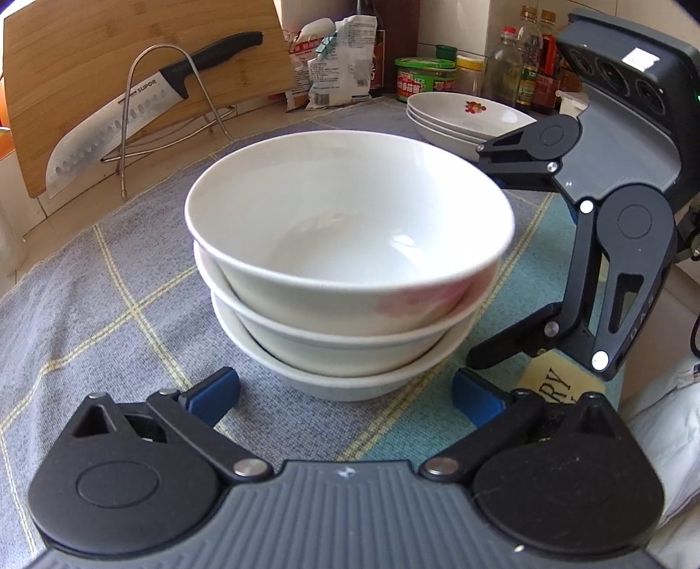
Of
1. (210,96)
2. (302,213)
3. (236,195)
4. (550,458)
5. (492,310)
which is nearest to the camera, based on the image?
(550,458)

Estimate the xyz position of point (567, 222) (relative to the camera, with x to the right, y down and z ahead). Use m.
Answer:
(0.208, -0.068, 0.250)

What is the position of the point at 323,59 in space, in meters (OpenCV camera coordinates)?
(-0.034, -0.348, 0.392)

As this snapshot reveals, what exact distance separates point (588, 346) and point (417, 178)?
10.4cm

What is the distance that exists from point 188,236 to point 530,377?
24.9 cm

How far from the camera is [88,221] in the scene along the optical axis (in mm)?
256

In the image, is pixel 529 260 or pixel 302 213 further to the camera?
pixel 529 260

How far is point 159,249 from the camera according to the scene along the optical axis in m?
0.219

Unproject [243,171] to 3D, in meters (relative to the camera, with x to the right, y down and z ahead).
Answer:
(-0.043, -0.051, 0.124)

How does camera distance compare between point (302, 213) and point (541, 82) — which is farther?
point (541, 82)

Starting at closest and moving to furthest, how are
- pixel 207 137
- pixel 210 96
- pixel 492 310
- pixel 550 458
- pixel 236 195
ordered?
pixel 550 458
pixel 236 195
pixel 492 310
pixel 210 96
pixel 207 137

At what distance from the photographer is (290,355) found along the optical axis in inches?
3.78

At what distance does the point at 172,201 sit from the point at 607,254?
320mm

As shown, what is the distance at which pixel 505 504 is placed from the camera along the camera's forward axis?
0.041 metres

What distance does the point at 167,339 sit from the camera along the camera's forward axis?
16.5 cm

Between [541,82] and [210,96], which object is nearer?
[210,96]

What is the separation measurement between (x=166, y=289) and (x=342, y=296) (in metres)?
0.170

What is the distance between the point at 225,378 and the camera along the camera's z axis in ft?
0.438

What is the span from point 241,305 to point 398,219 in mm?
91

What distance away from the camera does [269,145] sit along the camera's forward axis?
0.132 metres

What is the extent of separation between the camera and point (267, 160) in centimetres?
13.2

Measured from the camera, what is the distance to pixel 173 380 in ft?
0.491

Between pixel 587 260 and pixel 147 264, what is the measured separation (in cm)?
26.8
